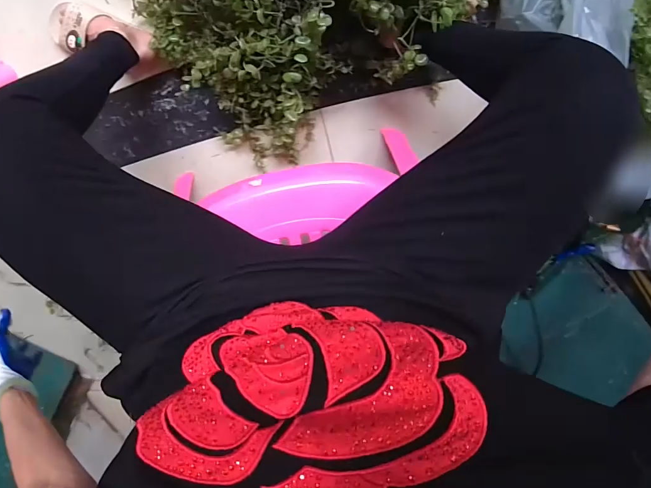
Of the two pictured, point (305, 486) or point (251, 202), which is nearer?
point (305, 486)

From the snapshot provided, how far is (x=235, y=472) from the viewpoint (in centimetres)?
16.4

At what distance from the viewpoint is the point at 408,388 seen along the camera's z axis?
0.199 m

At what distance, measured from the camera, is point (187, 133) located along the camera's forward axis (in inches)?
26.63

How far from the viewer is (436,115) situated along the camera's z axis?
70.6cm

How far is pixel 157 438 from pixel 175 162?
621 mm

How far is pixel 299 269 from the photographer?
1.104ft

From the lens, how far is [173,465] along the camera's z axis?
164mm

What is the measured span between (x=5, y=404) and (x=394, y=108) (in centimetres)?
80.7

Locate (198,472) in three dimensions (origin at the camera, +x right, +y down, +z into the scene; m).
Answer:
(-0.058, 0.118, 0.163)

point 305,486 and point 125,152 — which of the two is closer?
point 305,486

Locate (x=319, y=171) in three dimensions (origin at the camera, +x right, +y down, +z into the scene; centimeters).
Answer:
(-0.7, -9.1, 48.5)

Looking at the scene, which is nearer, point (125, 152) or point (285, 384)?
point (285, 384)

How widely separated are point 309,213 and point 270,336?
0.246 meters

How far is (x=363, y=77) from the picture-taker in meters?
0.628

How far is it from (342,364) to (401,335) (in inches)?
1.69

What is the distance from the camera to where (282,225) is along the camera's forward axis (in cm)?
47.7

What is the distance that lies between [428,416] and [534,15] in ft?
2.094

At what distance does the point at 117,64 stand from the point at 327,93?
0.363m

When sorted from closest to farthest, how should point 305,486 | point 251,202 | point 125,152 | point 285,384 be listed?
1. point 305,486
2. point 285,384
3. point 251,202
4. point 125,152

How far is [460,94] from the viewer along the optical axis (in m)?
0.687

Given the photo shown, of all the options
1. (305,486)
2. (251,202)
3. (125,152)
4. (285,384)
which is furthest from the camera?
(125,152)

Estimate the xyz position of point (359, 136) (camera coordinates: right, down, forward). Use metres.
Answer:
(0.070, -0.206, 0.729)
